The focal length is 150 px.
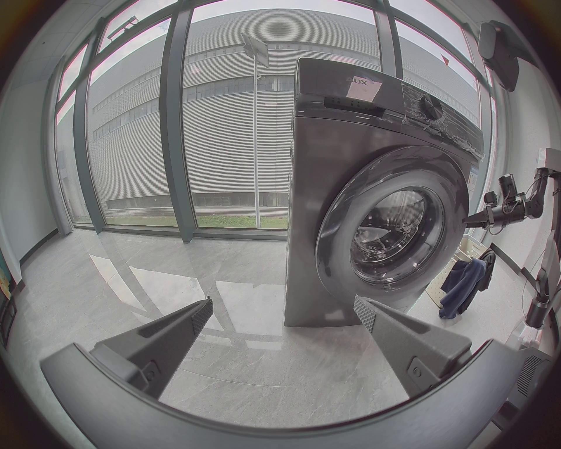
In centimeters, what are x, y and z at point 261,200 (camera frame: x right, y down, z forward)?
(-13.4, -17.3, 110.4)

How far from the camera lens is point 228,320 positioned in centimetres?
58.4

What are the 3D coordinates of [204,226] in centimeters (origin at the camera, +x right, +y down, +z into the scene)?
(-65.0, 1.6, 122.4)

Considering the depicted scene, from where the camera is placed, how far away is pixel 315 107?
0.224m

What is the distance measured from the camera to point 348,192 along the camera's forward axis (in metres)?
0.265

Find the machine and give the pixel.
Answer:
(327,176)

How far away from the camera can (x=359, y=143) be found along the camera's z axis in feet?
0.811

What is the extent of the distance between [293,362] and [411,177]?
0.676 metres

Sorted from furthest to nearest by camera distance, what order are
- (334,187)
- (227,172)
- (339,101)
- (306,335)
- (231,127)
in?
(227,172), (231,127), (306,335), (334,187), (339,101)

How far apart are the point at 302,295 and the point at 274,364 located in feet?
0.988

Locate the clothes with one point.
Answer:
(461,284)

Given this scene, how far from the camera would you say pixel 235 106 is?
806 millimetres

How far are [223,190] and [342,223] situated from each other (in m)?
0.983

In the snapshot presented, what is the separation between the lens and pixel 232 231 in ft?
3.880

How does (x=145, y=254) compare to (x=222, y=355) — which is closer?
(x=222, y=355)

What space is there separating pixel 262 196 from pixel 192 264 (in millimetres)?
675

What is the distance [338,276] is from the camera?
1.202 feet

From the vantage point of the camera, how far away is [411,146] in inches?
9.12

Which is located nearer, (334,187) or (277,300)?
(334,187)
